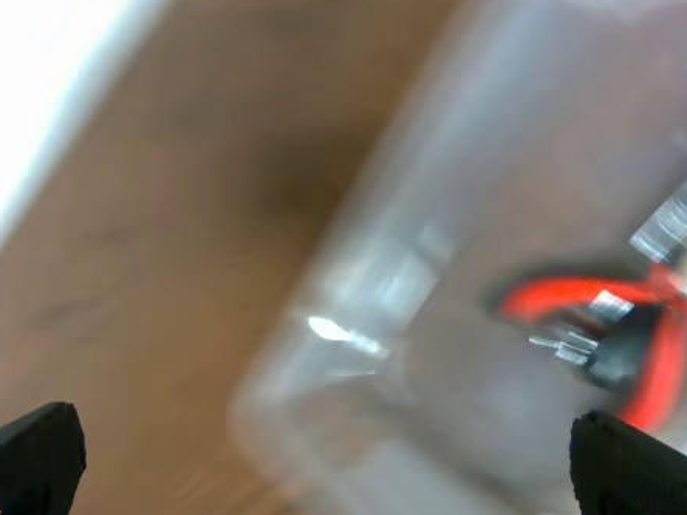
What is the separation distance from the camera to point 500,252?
274 mm

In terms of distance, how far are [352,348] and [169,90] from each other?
0.23 m

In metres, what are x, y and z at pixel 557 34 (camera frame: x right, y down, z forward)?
(0.115, -0.120, 0.271)

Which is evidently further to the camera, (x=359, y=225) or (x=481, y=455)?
(x=359, y=225)

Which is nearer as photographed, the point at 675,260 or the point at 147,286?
the point at 675,260

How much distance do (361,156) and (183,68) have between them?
0.519 feet

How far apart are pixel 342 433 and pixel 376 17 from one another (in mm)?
255

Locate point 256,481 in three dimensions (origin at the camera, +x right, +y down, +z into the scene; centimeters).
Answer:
(-5.6, 14.2, 31.6)

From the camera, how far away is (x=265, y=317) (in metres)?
0.32

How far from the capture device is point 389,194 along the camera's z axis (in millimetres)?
298

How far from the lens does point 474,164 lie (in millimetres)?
282

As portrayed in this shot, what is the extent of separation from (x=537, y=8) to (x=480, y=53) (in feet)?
0.12

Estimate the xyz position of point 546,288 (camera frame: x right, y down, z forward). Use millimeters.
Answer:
(106, 16, 265)

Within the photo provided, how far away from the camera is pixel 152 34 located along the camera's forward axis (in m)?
0.38

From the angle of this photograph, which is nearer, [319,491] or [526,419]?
[526,419]

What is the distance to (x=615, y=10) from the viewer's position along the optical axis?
263 millimetres

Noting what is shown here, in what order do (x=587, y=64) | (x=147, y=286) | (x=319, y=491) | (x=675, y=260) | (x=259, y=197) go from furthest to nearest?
(x=147, y=286) > (x=259, y=197) > (x=319, y=491) > (x=587, y=64) > (x=675, y=260)

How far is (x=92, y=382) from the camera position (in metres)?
0.37

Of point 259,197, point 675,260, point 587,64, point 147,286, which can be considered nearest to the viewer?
point 675,260

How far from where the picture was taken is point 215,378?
1.091ft

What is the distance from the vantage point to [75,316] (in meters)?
0.38

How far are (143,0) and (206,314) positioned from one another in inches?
9.77

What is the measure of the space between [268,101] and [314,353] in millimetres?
168
